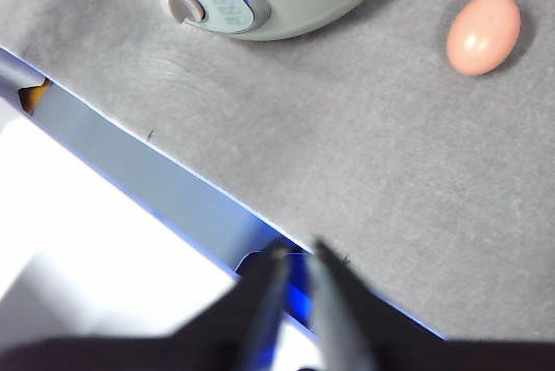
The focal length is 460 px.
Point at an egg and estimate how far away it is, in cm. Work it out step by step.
Pixel: (485, 33)
Edge pixels: (460, 10), (507, 57)
Size in pixels = √((507 − 460)² + (57 − 10)²) = 66 px
Actual size ≈ 4.5 cm
Depth = focal length × actual size / size in pixels = 460 × 4.5 / 66 = 31.4 cm
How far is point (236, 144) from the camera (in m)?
0.392
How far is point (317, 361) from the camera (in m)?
0.309
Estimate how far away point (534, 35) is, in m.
0.328
